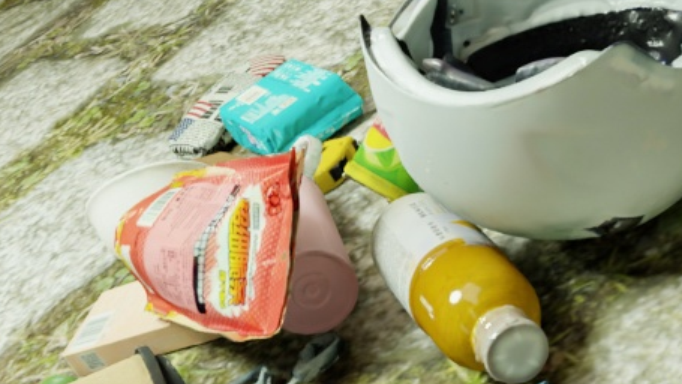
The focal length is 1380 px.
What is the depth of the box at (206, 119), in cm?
135.4
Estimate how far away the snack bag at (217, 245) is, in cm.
94.2
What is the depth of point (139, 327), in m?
1.053
